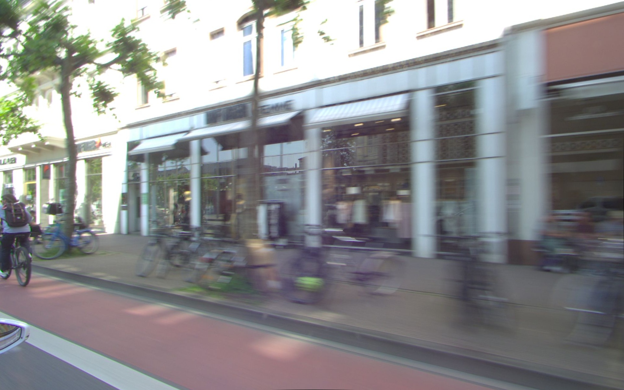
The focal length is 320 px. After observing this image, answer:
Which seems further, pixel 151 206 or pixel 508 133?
pixel 151 206

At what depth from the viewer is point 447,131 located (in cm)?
1396

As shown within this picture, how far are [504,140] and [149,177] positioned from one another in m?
14.2

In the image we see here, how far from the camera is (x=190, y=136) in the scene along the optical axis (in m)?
11.7

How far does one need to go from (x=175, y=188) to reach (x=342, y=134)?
8.69 m

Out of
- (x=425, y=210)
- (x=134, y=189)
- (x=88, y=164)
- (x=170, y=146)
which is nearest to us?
(x=425, y=210)

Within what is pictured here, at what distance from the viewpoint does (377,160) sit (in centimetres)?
1915

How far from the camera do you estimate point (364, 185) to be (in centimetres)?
1975

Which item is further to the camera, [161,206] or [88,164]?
[88,164]

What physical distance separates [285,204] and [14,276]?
6.79 m

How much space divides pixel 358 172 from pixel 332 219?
8.33 metres

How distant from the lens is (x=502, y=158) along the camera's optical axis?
25.6 feet

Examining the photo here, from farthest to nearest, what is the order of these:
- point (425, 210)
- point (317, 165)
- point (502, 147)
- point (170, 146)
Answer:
point (170, 146) > point (317, 165) > point (425, 210) > point (502, 147)

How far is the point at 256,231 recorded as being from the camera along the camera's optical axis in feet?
19.0

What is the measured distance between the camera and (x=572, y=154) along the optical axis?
38.1ft

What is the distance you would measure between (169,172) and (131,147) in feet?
6.69

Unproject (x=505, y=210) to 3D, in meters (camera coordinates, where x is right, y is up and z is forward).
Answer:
(4.75, -0.21, 7.85)

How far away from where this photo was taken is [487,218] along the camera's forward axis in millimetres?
8001

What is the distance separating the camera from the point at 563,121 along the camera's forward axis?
463 inches

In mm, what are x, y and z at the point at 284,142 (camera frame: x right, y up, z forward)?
(-1049, 2076, 11814)

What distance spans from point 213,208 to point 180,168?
392cm

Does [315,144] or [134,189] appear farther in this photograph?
[134,189]

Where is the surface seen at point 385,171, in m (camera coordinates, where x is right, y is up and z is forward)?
(4.30, 1.68, 18.85)
